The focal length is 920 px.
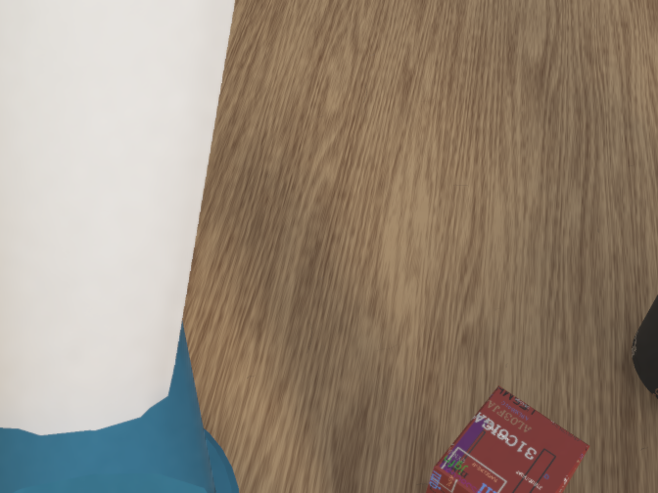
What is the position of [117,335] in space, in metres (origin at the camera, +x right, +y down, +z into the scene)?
(-0.067, 0.028, 0.292)

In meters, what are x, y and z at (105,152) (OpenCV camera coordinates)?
(-0.056, -0.024, 0.229)

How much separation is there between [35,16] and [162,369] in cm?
16.9

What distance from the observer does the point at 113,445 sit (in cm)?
32.9

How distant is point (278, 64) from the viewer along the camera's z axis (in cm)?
76.3

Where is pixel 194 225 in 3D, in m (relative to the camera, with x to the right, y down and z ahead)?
(-0.042, -0.007, 0.287)

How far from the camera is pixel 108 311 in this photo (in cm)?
27.9

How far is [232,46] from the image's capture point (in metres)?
0.774

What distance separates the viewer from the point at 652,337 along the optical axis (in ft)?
1.833

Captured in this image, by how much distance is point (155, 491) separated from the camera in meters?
0.340

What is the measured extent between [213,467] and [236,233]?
19.7 cm

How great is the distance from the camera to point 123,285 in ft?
0.899

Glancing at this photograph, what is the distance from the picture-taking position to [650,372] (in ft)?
1.862

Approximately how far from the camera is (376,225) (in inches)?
25.86
